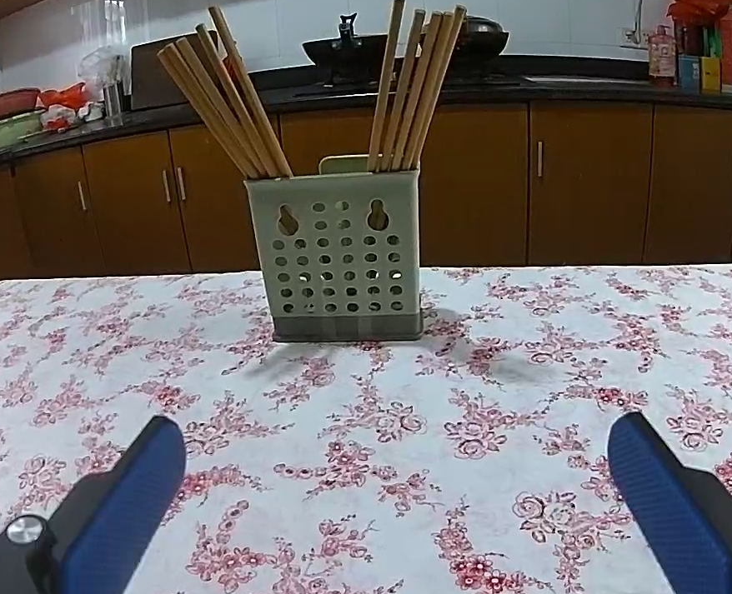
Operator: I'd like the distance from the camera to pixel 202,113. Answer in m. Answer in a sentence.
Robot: In this image, the depth of pixel 202,113 is roughly 0.3 m.
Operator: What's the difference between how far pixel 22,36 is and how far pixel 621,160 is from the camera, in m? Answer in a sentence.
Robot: How much farther pixel 22,36 is than pixel 621,160 from the camera: 0.5 m.
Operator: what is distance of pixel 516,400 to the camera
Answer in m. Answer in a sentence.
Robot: Seen from the camera, pixel 516,400 lies at a depth of 0.3 m.
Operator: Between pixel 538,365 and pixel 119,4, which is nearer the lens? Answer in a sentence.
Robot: In the comparison between pixel 119,4 and pixel 538,365, the closer to the camera is pixel 538,365.
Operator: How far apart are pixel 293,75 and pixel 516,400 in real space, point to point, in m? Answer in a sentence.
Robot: The real-world distance between pixel 293,75 and pixel 516,400 is approximately 1.9 m.
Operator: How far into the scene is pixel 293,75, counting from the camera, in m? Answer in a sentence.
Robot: The distance between the camera and pixel 293,75 comes out to 1.9 m.
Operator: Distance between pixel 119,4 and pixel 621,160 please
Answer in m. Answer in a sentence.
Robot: The real-world distance between pixel 119,4 and pixel 621,160 is approximately 2.2 m.
